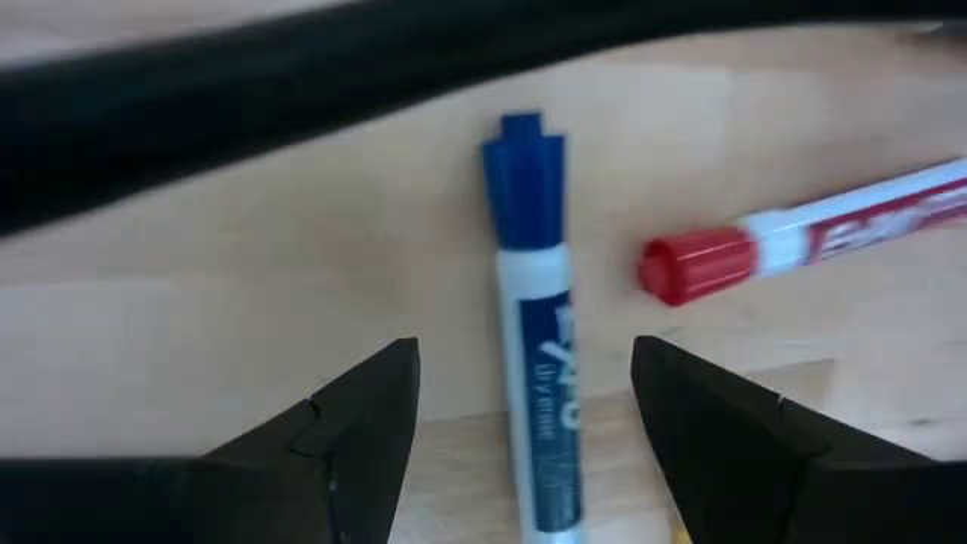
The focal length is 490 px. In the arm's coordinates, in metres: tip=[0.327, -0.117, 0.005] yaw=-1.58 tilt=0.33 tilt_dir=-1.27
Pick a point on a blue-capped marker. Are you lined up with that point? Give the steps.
Blue-capped marker: pixel (532, 377)
Spot straight below the gripper: (531, 361)
Error right in the image ~ 0.001 m
Error up in the image ~ -0.004 m
Image right, in the arm's axes = (cos(yaw), sin(yaw)) = (cos(-1.58), sin(-1.58)) = (-0.009, -1.000)
Image up, in the arm's axes = (-sin(yaw), cos(yaw)) = (1.000, -0.009)
Move = error right * image right + error up * image up = 0.001 * (-0.009, -1.000) + (-0.004) * (1.000, -0.009) = (-0.004, -0.001) m
New position = tip + move = (0.327, -0.117) + (-0.004, -0.001) = (0.323, -0.118) m
Length of the move = sqrt((-0.004)**2 + (-0.001)**2) = 0.004 m
Lined up (within 0.02 m)? 0.004 < 0.02, so yes
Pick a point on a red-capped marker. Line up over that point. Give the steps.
Red-capped marker: pixel (800, 241)
Spot straight below the gripper: (531, 361)
Error right in the image ~ 0.070 m
Error up in the image ~ 0.024 m
Image right, in the arm's axes = (cos(yaw), sin(yaw)) = (cos(-1.58), sin(-1.58)) = (-0.009, -1.000)
Image up, in the arm's axes = (-sin(yaw), cos(yaw)) = (1.000, -0.009)
Move = error right * image right + error up * image up = 0.070 * (-0.009, -1.000) + 0.024 * (1.000, -0.009) = (0.023, -0.070) m
New position = tip + move = (0.327, -0.117) + (0.023, -0.070) = (0.350, -0.187) m
Length of the move = sqrt(0.023**2 + (-0.070)**2) = 0.074 m
Already lined up (within 0.02 m)? 0.074 >= 0.02, so no
